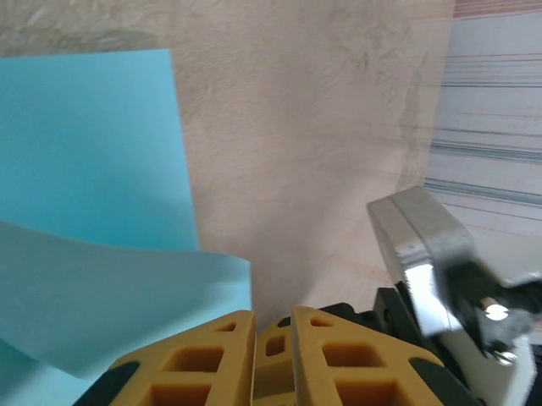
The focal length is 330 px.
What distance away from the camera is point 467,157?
567 millimetres

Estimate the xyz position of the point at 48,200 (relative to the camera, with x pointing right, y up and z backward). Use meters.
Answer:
(-0.050, 0.000, -0.075)

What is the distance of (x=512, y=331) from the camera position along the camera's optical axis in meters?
0.101

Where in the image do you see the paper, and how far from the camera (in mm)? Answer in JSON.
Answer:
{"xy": [85, 169], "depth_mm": 81}

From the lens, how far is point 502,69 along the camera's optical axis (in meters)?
0.505

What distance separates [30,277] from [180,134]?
55mm

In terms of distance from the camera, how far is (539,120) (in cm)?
50.1

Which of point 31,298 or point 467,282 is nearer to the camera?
point 31,298

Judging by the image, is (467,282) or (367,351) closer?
(367,351)

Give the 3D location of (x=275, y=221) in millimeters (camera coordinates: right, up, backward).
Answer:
(4, -10, -166)

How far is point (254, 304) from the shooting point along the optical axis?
0.538 ft

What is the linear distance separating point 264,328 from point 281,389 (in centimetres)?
3.4

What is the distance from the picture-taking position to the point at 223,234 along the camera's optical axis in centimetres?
13.2

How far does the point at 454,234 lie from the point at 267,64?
0.094 metres

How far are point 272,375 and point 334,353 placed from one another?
3.56 inches

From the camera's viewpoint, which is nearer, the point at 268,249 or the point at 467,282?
the point at 467,282

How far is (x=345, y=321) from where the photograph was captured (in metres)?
0.080

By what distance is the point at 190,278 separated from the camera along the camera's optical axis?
10.8cm
